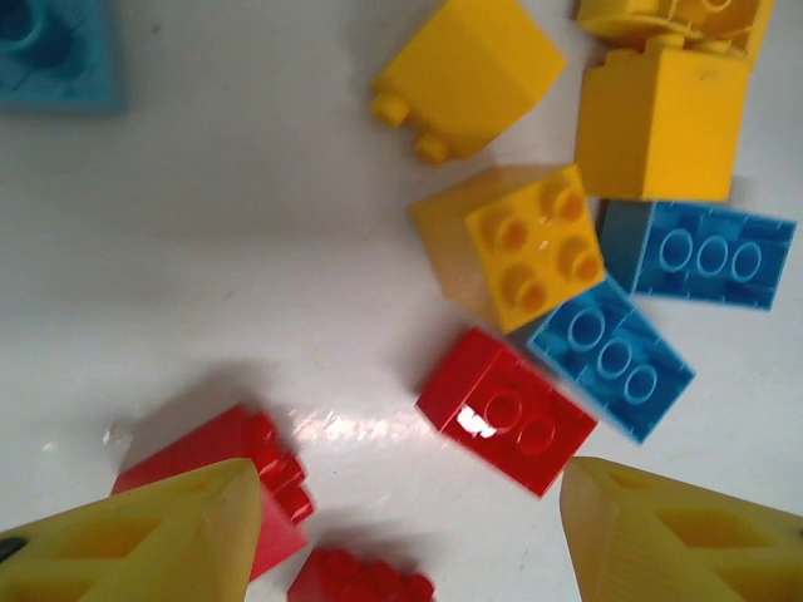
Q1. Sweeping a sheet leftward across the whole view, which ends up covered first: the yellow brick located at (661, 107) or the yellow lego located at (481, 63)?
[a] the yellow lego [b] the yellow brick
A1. b

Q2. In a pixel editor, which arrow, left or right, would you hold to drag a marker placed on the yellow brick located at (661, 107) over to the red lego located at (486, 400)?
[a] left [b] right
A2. a

